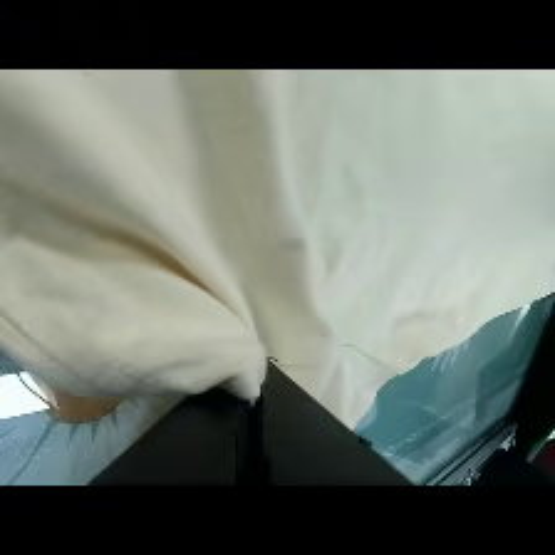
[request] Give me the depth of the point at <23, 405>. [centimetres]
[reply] 14.7
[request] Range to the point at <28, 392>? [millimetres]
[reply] 147
